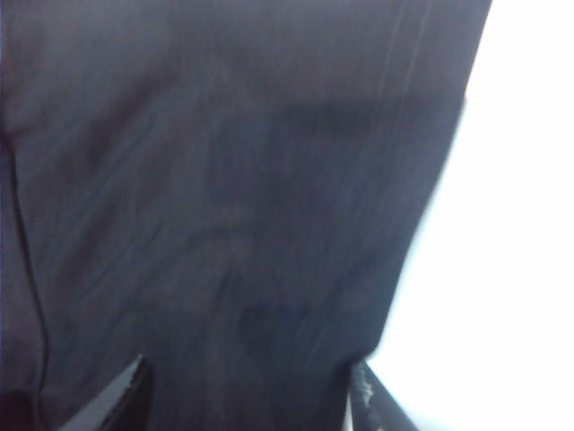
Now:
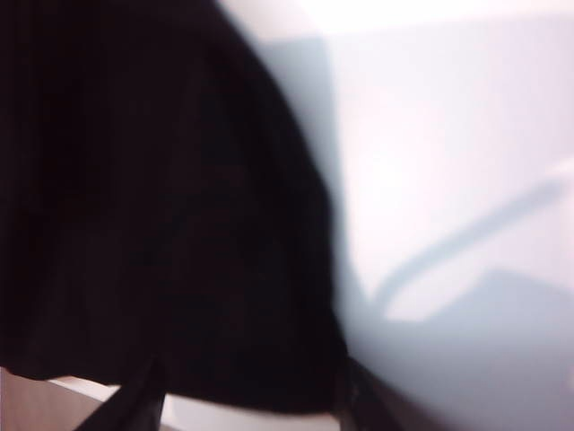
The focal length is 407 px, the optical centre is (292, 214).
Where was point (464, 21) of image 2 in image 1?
out of view
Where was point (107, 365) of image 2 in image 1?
out of view
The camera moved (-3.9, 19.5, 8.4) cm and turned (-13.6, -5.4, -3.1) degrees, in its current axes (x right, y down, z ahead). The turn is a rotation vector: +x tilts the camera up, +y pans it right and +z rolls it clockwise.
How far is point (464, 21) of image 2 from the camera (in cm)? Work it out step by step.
Same point in image 1: out of view, so can't triangulate
Depth by eye ≈ 8.1 cm
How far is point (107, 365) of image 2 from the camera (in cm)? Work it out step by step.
Same point in image 1: out of view, so can't triangulate
Depth by eye ≈ 16.4 cm
